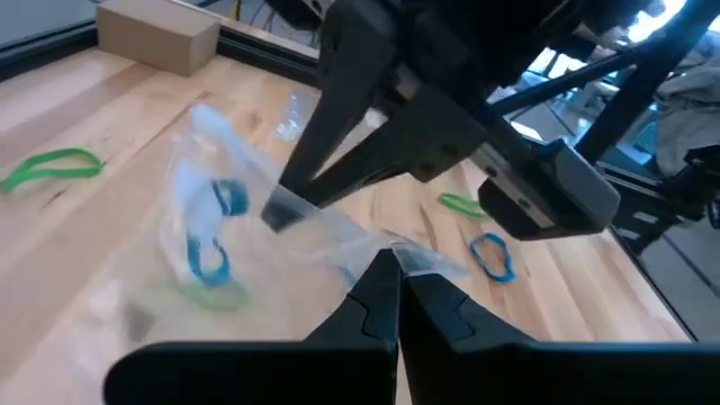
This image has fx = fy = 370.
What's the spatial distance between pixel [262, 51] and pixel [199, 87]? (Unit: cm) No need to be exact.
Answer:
Somewhere around 15 cm.
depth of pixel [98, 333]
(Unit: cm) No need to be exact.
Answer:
Roughly 20 cm.
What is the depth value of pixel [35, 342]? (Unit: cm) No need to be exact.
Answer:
Approximately 19 cm.
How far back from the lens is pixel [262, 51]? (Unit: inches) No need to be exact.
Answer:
Somewhere near 22 in.
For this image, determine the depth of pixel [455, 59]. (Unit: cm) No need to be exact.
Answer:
It's about 13 cm away.
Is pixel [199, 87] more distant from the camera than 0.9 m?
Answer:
No
